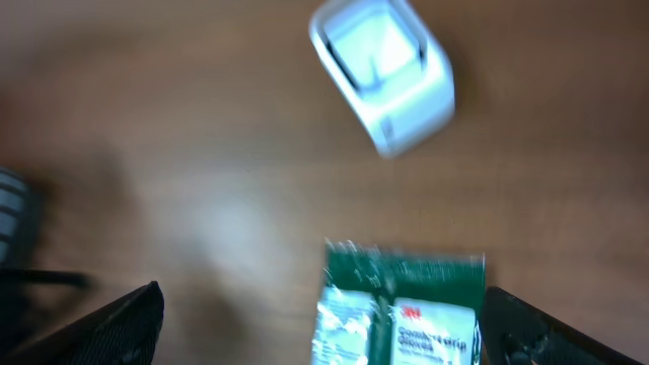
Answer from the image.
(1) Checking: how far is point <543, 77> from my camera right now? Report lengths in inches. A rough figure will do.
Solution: 12
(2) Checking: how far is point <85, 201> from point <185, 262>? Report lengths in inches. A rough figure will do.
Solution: 9
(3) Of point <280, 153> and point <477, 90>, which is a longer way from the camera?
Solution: point <280, 153>
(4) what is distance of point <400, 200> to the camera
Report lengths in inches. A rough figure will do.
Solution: 13
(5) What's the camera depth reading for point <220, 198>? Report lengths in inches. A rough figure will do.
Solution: 16
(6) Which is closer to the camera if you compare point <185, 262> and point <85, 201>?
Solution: point <185, 262>
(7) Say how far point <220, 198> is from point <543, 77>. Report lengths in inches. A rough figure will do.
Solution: 14
